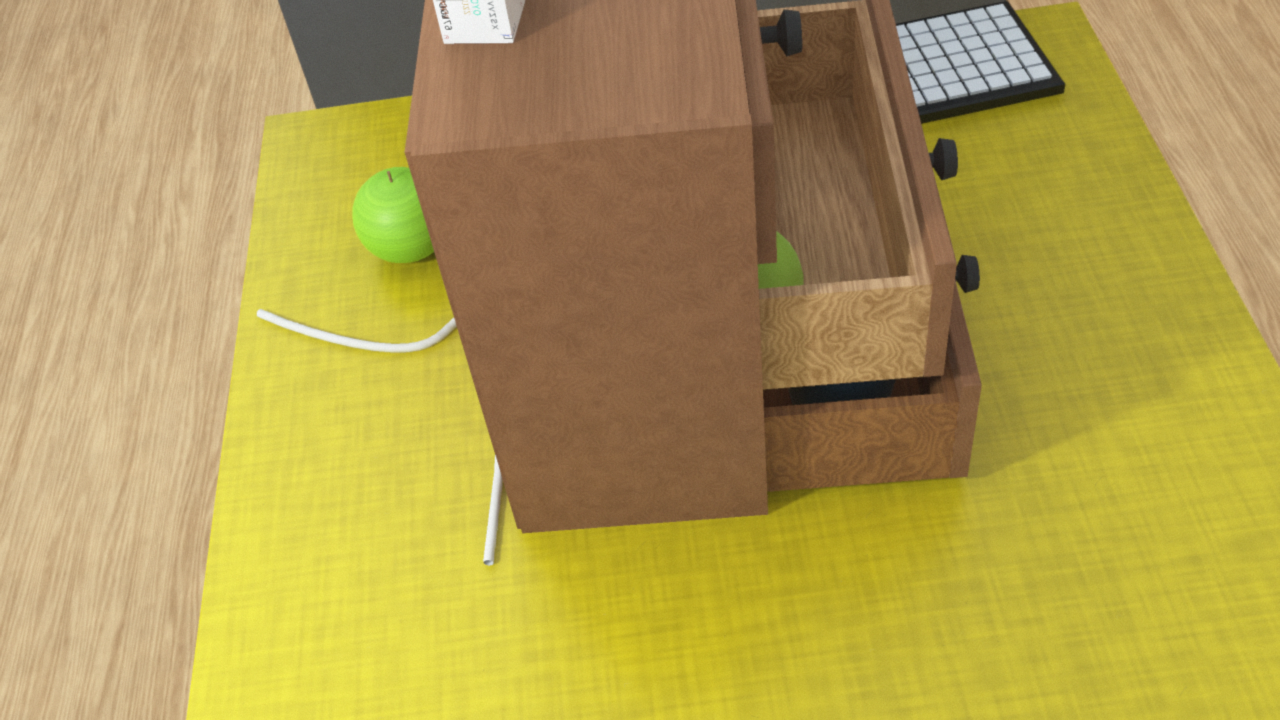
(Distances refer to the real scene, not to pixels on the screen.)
Operator: Could you work out the distance between point column 407, row 382 and point column 152, row 179?
Robot: About 61.8 inches
Operator: Could you work out the distance between point column 479, row 431 and point column 49, row 393?
Robot: About 53.2 inches
Operator: Could you work out the distance between point column 89, row 177 and point column 517, row 319?
Robot: About 75.5 inches
